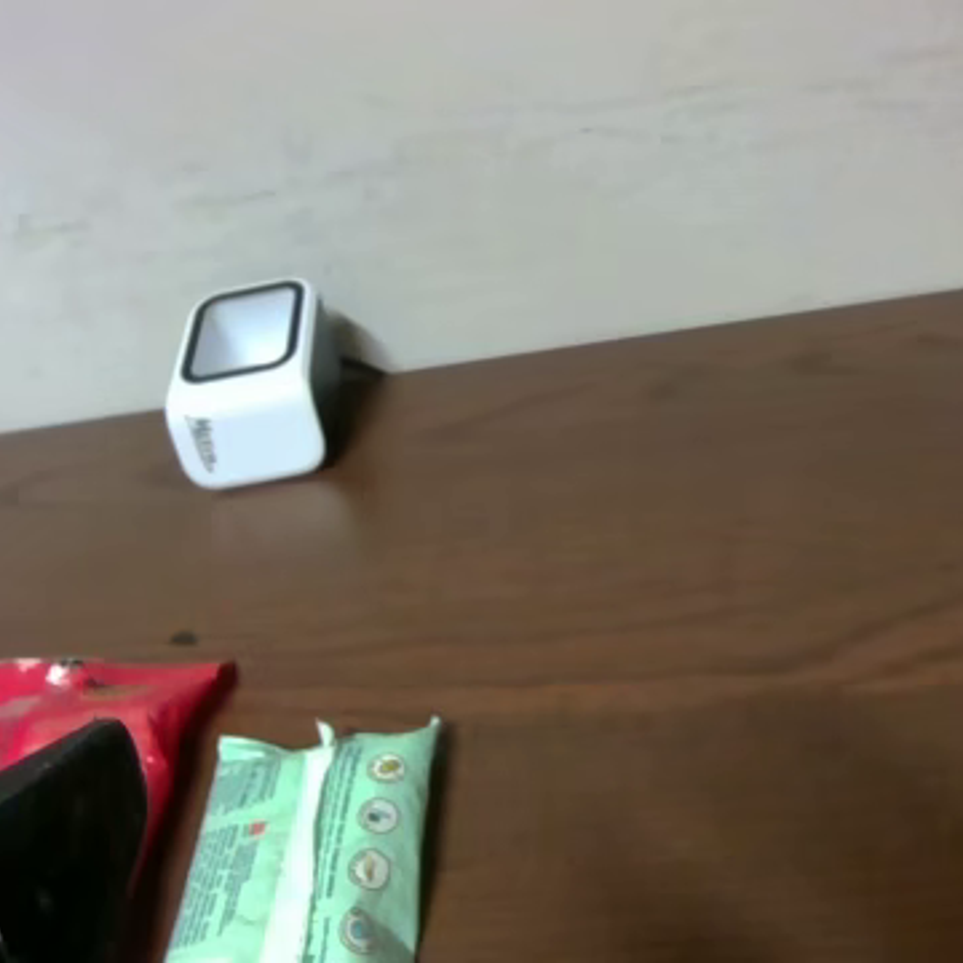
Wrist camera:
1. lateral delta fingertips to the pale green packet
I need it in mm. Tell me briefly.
Roughly 78 millimeters left.
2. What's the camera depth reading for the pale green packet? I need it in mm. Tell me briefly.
Looks like 253 millimeters.
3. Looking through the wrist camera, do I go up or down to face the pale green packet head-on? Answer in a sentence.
Shift down.
